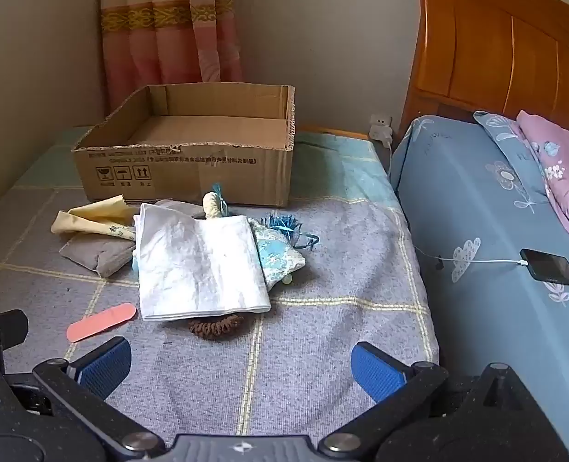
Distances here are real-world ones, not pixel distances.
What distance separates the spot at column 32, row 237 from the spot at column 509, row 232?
around 82 cm
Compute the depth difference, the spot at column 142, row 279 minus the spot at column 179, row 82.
around -51 cm
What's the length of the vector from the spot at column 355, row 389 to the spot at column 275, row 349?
around 7 cm
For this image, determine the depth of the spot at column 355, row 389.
around 23 cm
